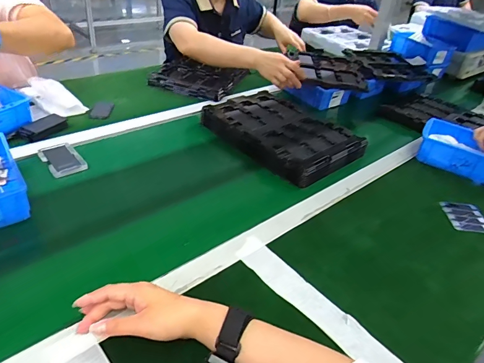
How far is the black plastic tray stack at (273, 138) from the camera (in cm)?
89.8
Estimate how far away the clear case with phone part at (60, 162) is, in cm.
72.1
